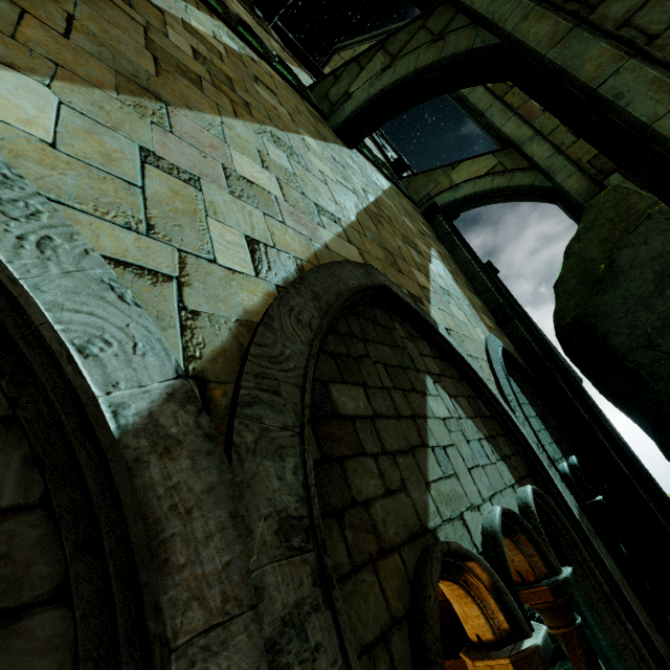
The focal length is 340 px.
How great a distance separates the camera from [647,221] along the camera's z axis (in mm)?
5770

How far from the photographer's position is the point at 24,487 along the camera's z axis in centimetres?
85

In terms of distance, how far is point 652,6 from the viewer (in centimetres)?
385

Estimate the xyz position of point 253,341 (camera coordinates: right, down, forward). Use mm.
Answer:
(-385, 32, 1589)

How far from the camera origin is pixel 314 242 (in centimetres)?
299

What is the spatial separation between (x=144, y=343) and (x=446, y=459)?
2211 millimetres

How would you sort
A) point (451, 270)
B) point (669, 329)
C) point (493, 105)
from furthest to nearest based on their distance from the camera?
point (493, 105), point (451, 270), point (669, 329)

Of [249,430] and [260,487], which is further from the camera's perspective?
[249,430]

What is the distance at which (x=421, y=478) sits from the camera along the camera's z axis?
7.01 ft

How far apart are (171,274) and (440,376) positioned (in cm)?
274

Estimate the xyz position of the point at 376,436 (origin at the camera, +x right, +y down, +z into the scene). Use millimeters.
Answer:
(253, 618, 2051)

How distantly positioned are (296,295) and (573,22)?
5.59m

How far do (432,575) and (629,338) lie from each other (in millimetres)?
5878

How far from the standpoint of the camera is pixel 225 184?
242 centimetres

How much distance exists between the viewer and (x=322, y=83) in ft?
26.1

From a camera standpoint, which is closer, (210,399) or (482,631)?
(210,399)

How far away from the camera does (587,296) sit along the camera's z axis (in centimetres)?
645

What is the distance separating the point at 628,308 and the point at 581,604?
4603 millimetres

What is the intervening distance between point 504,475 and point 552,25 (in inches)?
229

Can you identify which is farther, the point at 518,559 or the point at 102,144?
the point at 518,559

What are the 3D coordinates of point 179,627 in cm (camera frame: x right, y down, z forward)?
(-37, 70, 81)

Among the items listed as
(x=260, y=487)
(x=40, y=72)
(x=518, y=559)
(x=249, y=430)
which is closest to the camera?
(x=260, y=487)

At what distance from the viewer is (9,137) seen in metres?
1.35
